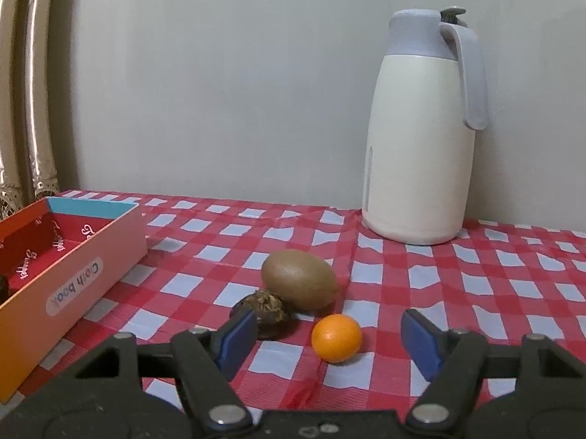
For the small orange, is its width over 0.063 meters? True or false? false
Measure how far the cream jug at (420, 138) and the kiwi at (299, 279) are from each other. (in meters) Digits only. 0.199
